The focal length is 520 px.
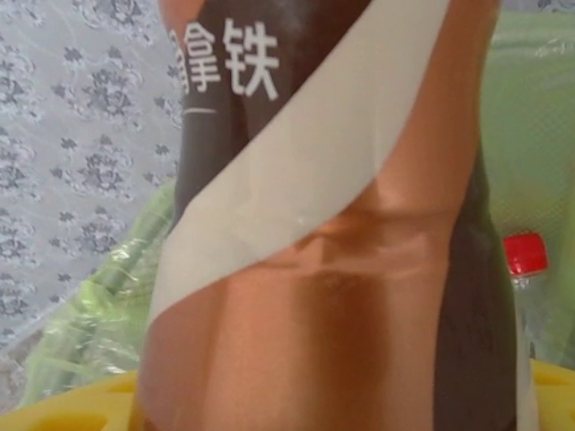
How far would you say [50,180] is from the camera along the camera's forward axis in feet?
1.649

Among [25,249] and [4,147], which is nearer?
[4,147]

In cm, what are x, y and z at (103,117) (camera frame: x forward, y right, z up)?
(48.3, -16.7, 9.1)

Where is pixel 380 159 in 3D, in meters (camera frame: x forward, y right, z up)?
(0.056, 0.010, 0.006)

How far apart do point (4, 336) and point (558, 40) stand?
2.059 feet

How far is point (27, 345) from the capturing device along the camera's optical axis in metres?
0.579

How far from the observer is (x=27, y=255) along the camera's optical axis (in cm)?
54.9

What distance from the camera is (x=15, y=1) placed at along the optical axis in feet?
1.281

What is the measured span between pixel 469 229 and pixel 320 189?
1.8cm

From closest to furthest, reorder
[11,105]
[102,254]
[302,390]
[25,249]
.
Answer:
[302,390]
[11,105]
[25,249]
[102,254]

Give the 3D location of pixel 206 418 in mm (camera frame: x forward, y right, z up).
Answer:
(57, -8, -21)

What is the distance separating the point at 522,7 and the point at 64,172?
1.399 ft

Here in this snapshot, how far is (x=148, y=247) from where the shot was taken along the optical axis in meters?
0.189

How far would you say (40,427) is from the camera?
7.5cm

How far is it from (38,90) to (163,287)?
1.438 ft

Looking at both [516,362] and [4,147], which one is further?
[4,147]

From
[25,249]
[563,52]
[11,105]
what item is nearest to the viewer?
[563,52]

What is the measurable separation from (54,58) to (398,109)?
0.440 meters

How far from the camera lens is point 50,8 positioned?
40.4 centimetres

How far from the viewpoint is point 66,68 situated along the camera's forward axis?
43.9 cm

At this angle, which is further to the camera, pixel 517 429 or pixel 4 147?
pixel 4 147

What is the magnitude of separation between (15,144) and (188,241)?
1.530 ft

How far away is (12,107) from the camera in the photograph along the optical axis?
442 mm
